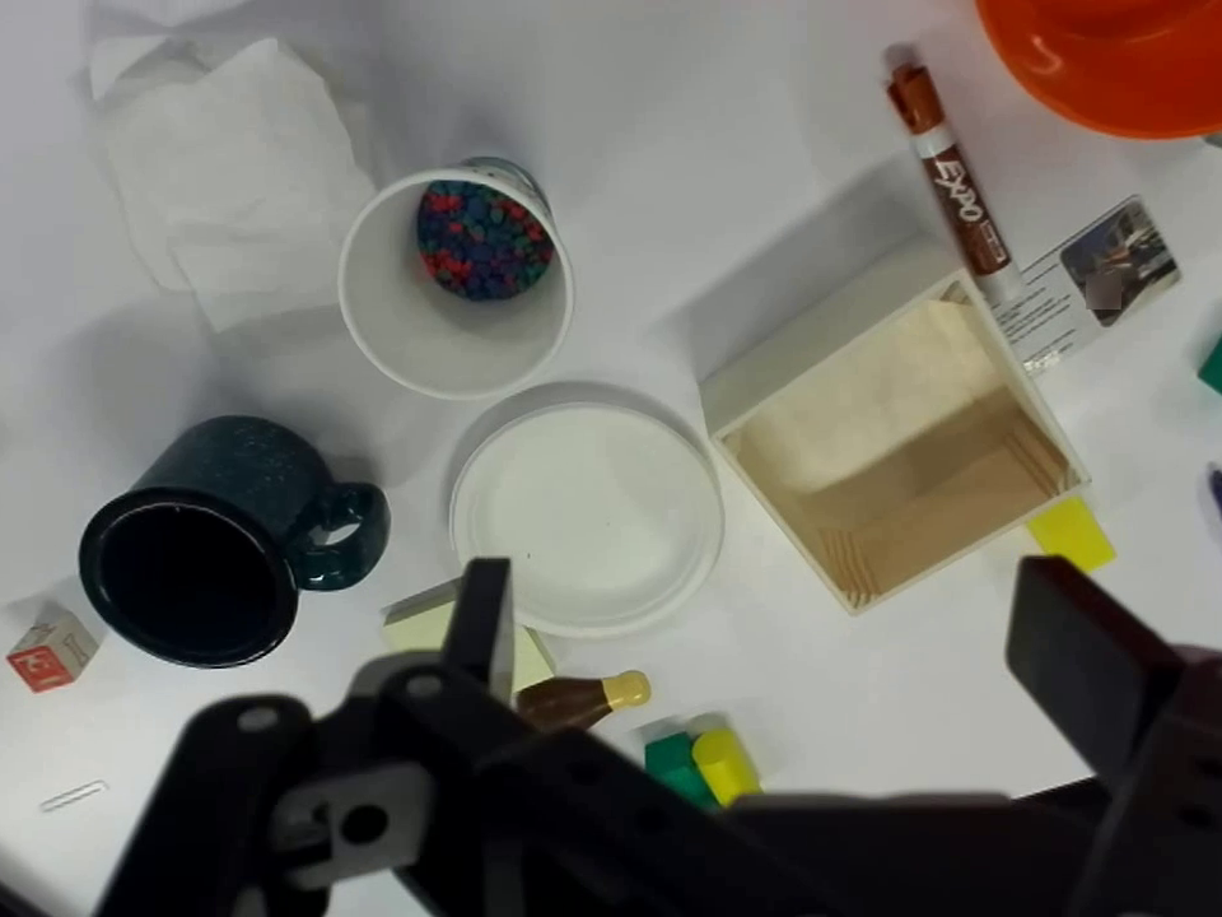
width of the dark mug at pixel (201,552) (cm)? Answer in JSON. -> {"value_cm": 12.9}
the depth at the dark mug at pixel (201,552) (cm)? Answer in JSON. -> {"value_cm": 48.8}
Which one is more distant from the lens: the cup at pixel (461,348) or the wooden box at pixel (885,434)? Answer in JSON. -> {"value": "wooden box"}
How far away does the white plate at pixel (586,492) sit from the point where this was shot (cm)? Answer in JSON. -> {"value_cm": 51.1}
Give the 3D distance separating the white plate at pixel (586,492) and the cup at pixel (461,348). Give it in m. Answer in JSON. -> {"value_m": 0.125}
